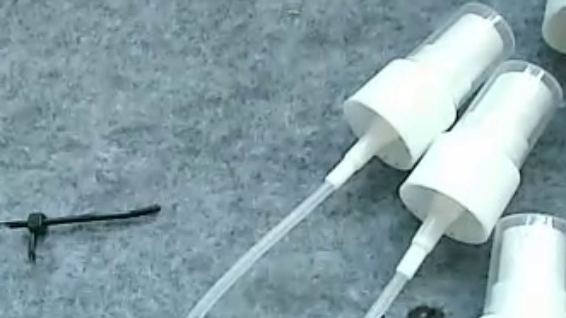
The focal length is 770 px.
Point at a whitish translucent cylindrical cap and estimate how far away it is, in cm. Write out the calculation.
Position in the image: (411, 101)
Edges: (372, 140), (498, 14)
Apparent span = sqrt((498 - 372)^2 + (140 - 14)^2) = 178 px
Physical span: about 4.5 cm
Distance = focal length * physical span / apparent span = 770 * 4.5 / 178 = 19.5 cm
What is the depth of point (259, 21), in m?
0.220
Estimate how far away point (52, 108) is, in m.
0.226
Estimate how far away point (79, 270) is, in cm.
20.8
